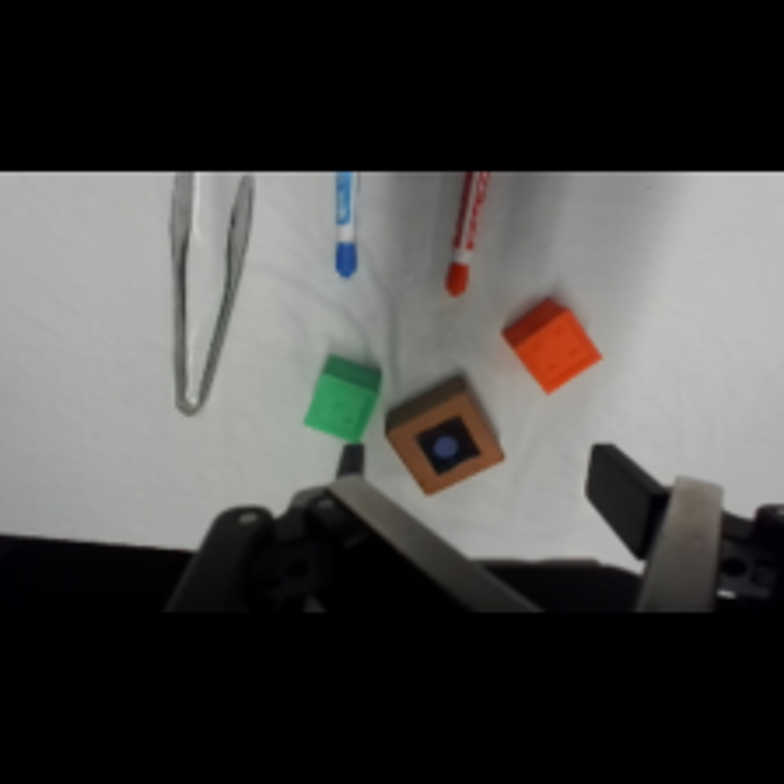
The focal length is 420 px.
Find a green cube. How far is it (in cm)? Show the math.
Pixel: (344, 397)
Opposite edges: (333, 431), (355, 365)
Span in pixels = √((355 − 333)² + (431 − 365)²) = 70 px
True span ≈ 6.9 cm
Distance from the camera = focal length × true span / span in pixels = 420 × 6.9 / 70 = 41.4 cm
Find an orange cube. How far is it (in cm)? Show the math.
Pixel: (551, 344)
Opposite edges: (529, 311), (572, 375)
Span in pixels = √((572 − 529)² + (375 − 311)²) = 77 px
True span ≈ 7.0 cm
Distance from the camera = focal length × true span / span in pixels = 420 × 7.0 / 77 = 38.2 cm
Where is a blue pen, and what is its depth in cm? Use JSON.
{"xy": [344, 229], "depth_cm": 36.8}
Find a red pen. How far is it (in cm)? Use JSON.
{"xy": [463, 236], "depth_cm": 36.4}
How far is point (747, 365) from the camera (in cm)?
42.2
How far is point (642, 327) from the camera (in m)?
0.410
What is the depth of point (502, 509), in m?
0.493
